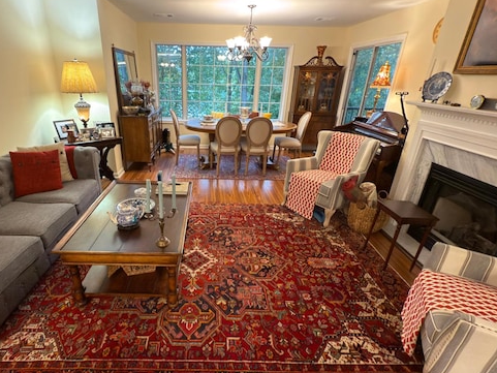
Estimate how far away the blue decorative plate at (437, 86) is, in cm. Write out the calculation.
Opposite edges: (421, 98), (451, 74)
Physical span ≈ 33.0 cm
Span in the image = √((451 - 421)² + (98 - 74)²) = 38 px
Focal length ≈ 280 px
Distance = focal length · physical span / span in the image = 280 · 33.0 / 38 = 243.2 cm
